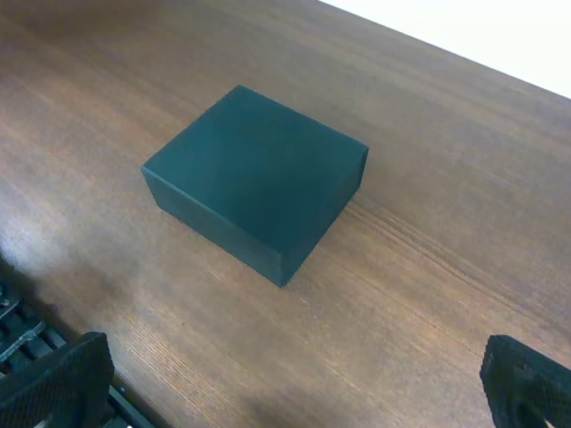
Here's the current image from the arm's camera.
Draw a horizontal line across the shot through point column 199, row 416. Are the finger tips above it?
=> yes
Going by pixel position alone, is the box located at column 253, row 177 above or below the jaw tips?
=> above
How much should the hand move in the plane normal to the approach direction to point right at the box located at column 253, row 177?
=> 5.1 cm to the left / 7.6 cm down
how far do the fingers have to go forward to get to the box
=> 34.5 cm
